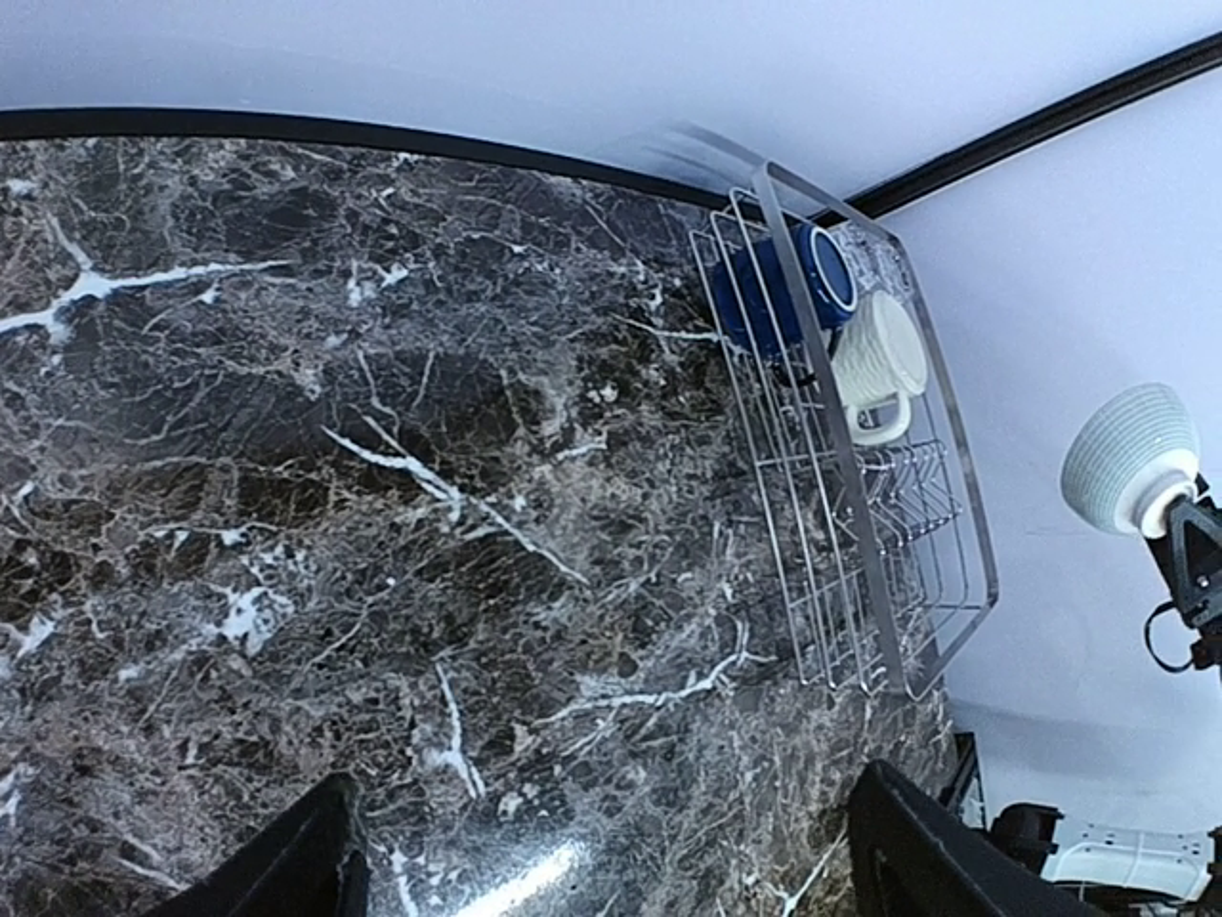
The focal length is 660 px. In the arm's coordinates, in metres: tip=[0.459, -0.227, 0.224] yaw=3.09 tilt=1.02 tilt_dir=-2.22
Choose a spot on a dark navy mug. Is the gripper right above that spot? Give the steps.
Dark navy mug: at (825, 268)
Spot straight below the gripper: (275, 727)
Error right in the picture ≈ 0.305 m
Error up in the picture ≈ 0.311 m
Picture right, in the arm's axes = (cos(yaw), sin(yaw)) = (cos(3.09), sin(3.09)) = (-0.999, 0.052)
Picture up, in the arm's axes = (-sin(yaw), cos(yaw)) = (-0.052, -0.999)
Move = error right × picture right + error up × picture up = 0.305 × (-0.999, 0.052) + 0.311 × (-0.052, -0.999) = (-0.321, -0.295) m
New position = tip + move = (0.459, -0.227) + (-0.321, -0.295) = (0.138, -0.522) m
Distance to move = √((-0.321)² + (-0.295)²) = 0.436 m
Lined up (within 0.02 m)? 0.436 ≥ 0.02, so no
